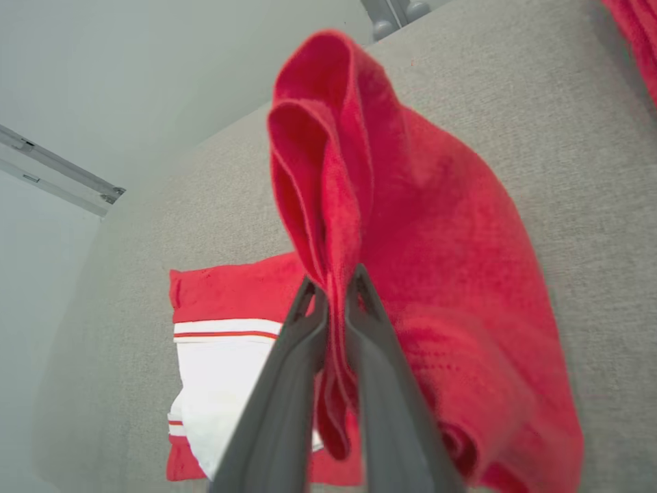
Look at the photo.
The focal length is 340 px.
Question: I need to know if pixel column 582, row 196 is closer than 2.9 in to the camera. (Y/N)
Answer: N

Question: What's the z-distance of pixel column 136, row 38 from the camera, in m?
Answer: 0.661 m

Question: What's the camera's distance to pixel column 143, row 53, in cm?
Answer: 69.0 cm

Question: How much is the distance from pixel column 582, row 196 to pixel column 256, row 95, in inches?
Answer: 28.9 in

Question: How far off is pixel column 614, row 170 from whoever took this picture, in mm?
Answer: 179 mm

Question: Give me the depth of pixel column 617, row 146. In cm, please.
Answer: 18.3 cm

